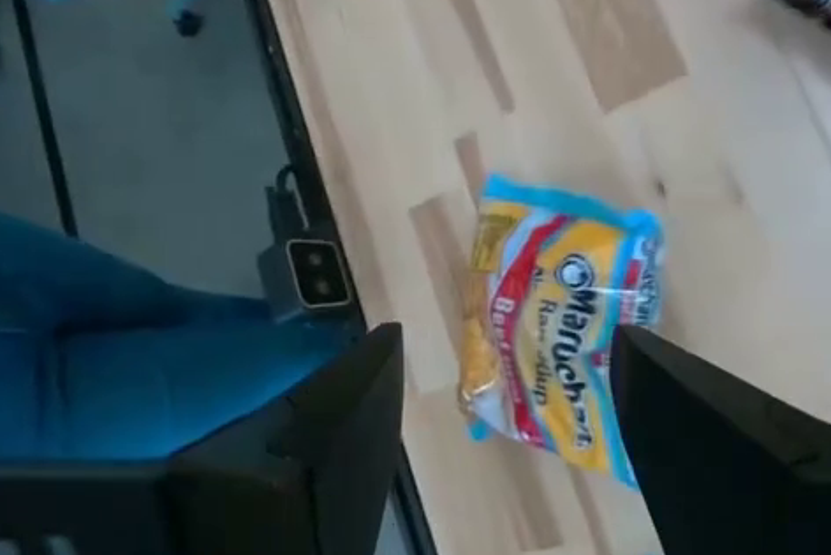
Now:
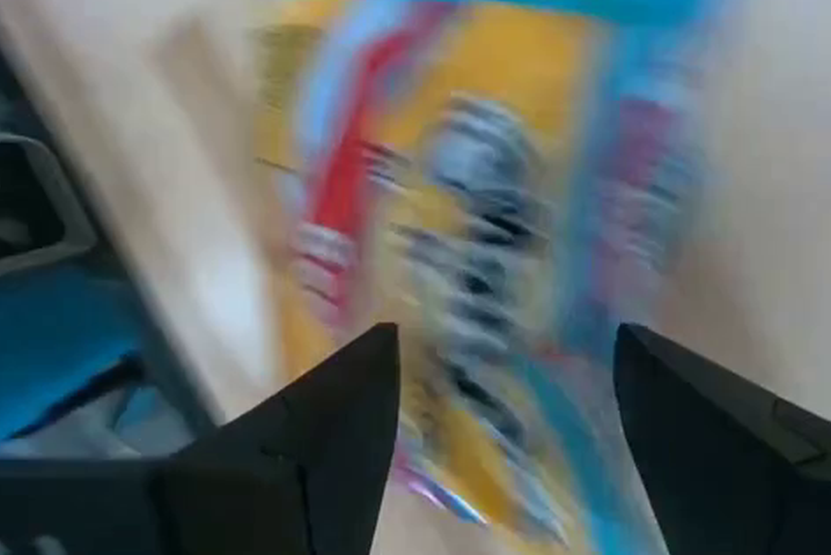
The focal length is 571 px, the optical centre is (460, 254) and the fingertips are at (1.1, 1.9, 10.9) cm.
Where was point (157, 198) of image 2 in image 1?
[394, 283]
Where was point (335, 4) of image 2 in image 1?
[522, 209]
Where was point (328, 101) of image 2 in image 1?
[516, 247]
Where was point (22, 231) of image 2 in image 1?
[328, 290]
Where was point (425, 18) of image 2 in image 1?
[559, 220]
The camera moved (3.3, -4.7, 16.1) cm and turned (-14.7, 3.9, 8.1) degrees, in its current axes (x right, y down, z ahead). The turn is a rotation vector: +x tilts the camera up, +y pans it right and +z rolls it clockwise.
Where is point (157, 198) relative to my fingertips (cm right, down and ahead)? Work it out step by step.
Same point in image 1: (394, 283)
Lens distortion: small
Without the rotation = (394, 283) rotated by (14.7, -3.9, -8.1) degrees = (347, 147)
Shift in x = 347 - 157 = 190 px
Pixels from centre = 347 - 460 = -113 px
Depth = (focal length * move right - pixels from centre * move ahead) / shift = (571 * 3.3 - (-113) * 16.1) / 190 = (1884.3 - (-1819.3)) / 190 = 3703.6 / 190 = 19.5 cm
Right of the camera ≈ -10.5 cm
Down from the camera ≈ -2.0 cm
Offset = (right, down, depth) - fingertips = (-10.5, -2.0, 19.5) - (1.1, 1.9, 10.9) = (-11.6, -3.9, 8.6) cm
Between the fingers? no
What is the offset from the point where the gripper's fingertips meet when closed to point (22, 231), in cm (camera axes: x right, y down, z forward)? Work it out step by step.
Same point in image 1: (328, 290)
Lens distortion: small
Without the rotation = (328, 290) rotated by (14.7, -3.9, -8.1) degrees = (280, 164)
Shift in x = 280 - 22 = 258 px
Pixels from centre = 280 - 460 = -180 px
Depth = (focal length * move right - pixels from centre * move ahead) / shift = (571 * 3.3 - (-180) * 16.1) / 258 = (1884.3 - (-2898)) / 258 = 4782.3 / 258 = 18.5 cm
Right of the camera ≈ -14.4 cm
Down from the camera ≈ -0.8 cm
Offset = (right, down, depth) - fingertips = (-14.4, -0.8, 18.5) - (1.1, 1.9, 10.9) = (-15.5, -2.7, 7.6) cm
Between the fingers? no
